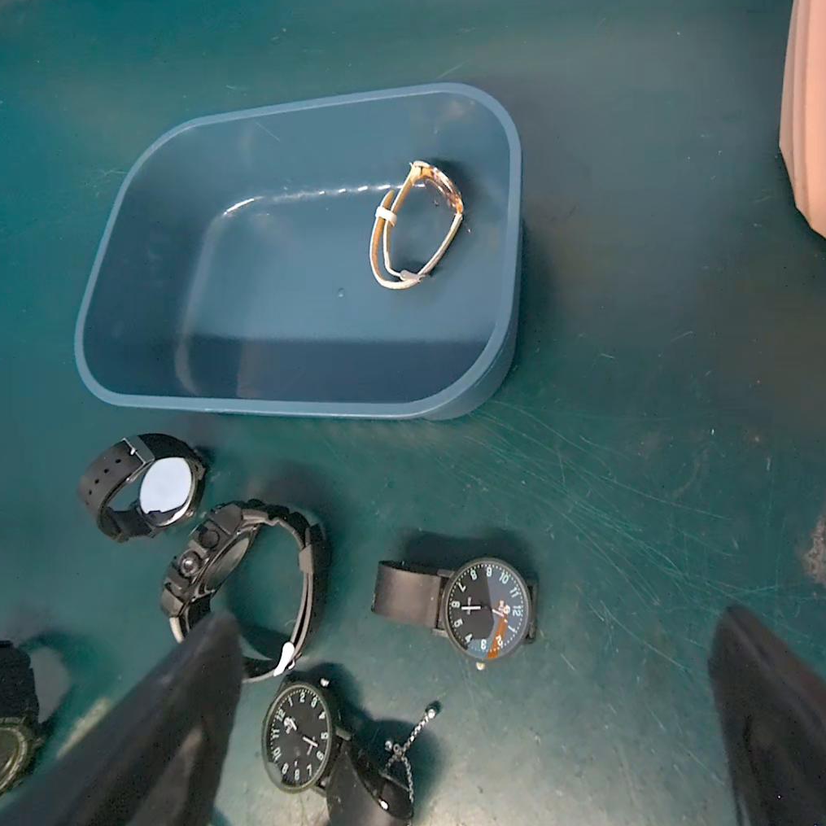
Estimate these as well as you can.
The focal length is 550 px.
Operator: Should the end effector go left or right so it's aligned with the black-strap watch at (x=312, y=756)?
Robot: left
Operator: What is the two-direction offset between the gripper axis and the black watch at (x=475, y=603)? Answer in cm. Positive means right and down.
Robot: (0.6, 12.0)
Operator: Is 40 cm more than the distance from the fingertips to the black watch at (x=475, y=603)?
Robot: yes
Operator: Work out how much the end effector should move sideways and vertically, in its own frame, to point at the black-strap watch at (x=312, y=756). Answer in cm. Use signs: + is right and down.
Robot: (-6.8, 18.0)
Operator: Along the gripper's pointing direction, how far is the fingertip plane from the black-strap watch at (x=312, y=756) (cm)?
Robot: 8.2
